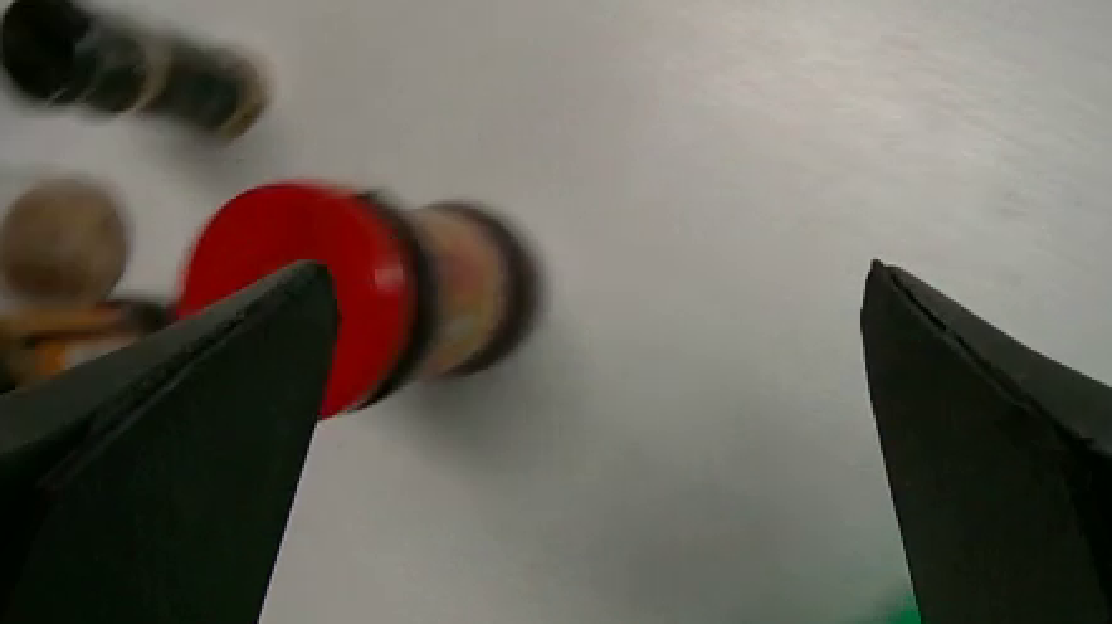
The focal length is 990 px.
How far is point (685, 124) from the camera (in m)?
0.38
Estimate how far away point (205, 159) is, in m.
0.42
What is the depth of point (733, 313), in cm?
37.4
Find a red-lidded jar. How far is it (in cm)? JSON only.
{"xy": [433, 283], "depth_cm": 30.2}
